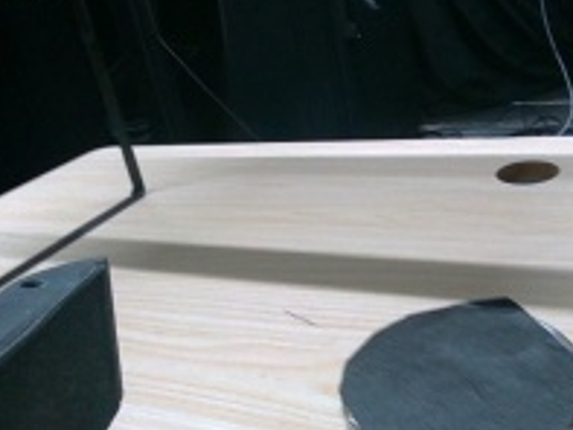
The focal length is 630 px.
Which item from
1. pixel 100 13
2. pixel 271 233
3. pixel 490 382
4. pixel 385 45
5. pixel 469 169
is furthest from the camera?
pixel 385 45

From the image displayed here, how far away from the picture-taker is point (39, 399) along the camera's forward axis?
0.242 feet

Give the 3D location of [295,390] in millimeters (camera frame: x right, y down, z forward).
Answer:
(5, 87, 310)

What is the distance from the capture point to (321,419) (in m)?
0.287

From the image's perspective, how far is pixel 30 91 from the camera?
1590 mm

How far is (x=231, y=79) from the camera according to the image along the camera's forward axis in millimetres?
1961

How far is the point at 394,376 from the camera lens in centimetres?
14.1

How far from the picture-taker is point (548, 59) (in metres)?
2.170

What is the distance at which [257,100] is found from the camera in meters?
1.956

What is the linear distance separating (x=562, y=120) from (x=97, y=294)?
2424 millimetres

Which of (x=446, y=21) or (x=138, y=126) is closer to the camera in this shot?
(x=138, y=126)

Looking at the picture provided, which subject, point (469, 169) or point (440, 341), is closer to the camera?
point (440, 341)

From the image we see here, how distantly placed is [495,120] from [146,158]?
6.328ft

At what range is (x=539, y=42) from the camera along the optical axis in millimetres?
2148

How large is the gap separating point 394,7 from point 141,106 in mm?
922

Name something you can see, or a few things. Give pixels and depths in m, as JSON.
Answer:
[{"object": "jar", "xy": [466, 393], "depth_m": 0.130}]

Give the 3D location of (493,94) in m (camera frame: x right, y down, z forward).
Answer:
(0.781, -0.456, 2.325)

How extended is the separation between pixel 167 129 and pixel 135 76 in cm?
16.3
